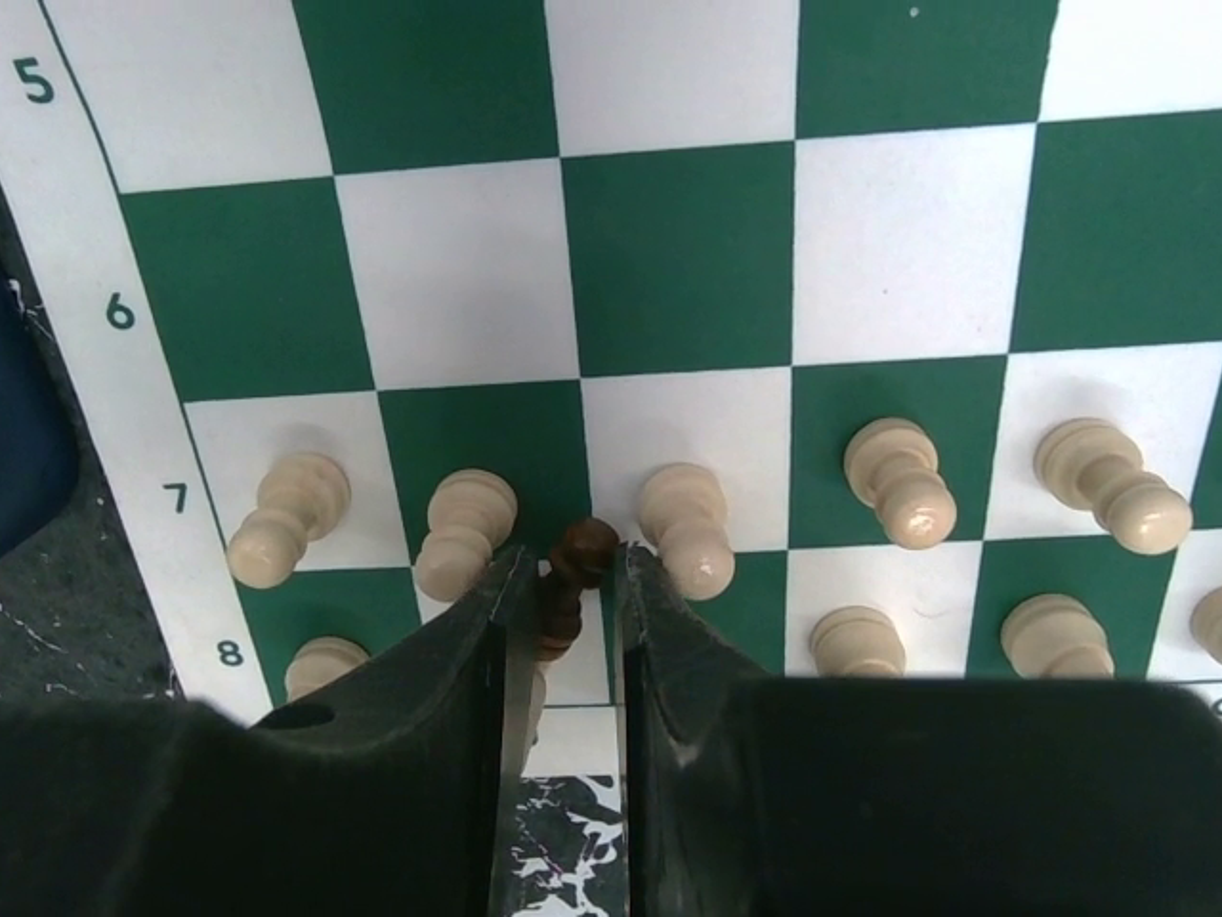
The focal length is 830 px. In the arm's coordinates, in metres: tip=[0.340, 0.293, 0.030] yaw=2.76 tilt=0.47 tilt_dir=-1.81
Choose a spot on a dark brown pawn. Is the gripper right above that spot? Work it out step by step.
Dark brown pawn: at (581, 554)
Spot straight below the gripper: (573, 551)
Gap right in the image ≈ 0.001 m
Gap up in the image ≈ -0.001 m
Image right, in the arm's axes = (cos(yaw), sin(yaw)) = (cos(2.76), sin(2.76)) = (-0.928, 0.372)
Image up, in the arm's axes = (-sin(yaw), cos(yaw)) = (-0.372, -0.928)
Move = gap right × image right + gap up × image up = 0.001 × (-0.928, 0.372) + (-0.001) × (-0.372, -0.928) = (-0.001, 0.001) m
Goal = tip + move = (0.340, 0.293) + (-0.001, 0.001) = (0.339, 0.294) m
Distance to move = √((-0.001)² + 0.001²) = 0.001 m
Lined up (within 0.02 m)? 0.001 < 0.02, so yes
